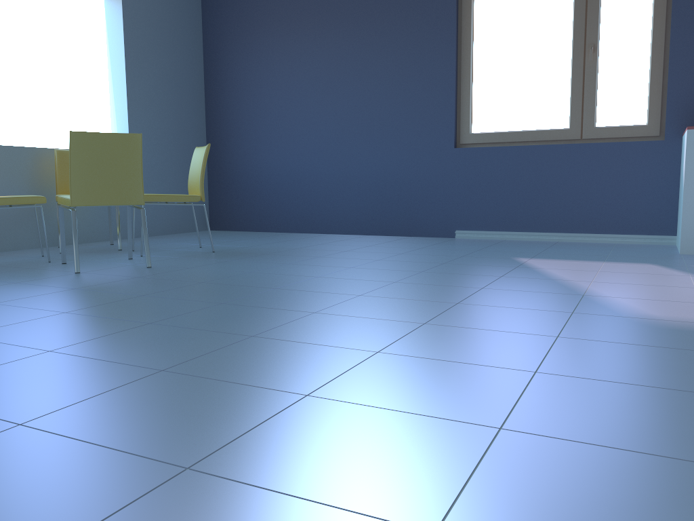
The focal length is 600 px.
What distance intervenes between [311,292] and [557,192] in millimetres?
2717

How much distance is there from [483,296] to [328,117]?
3320 millimetres

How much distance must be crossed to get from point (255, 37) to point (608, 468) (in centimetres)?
527

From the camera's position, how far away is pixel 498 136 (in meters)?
4.63

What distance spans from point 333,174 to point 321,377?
4.06 meters

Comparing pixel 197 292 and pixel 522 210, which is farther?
pixel 522 210

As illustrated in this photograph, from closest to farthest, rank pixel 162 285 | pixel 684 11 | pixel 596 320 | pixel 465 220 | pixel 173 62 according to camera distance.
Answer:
pixel 596 320 < pixel 162 285 < pixel 684 11 < pixel 465 220 < pixel 173 62

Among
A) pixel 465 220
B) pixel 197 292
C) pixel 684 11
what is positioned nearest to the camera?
pixel 197 292

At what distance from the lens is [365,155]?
510 cm

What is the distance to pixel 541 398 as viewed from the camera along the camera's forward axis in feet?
3.89

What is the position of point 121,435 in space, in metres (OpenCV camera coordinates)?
(-0.39, 0.30, 1.03)

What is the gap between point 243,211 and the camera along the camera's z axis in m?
5.74

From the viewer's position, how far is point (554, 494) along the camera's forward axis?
0.82 m

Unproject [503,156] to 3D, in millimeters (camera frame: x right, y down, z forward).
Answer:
(1197, -794, 4585)

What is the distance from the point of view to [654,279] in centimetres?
264

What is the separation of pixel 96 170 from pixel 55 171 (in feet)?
4.82

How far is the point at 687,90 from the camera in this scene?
4000 millimetres

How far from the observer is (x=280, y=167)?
5.50 m

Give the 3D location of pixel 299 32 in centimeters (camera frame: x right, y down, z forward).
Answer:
(-42, -199, 526)

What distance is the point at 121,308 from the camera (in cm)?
212

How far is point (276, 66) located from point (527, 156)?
239 centimetres

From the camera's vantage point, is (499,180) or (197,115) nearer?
(499,180)
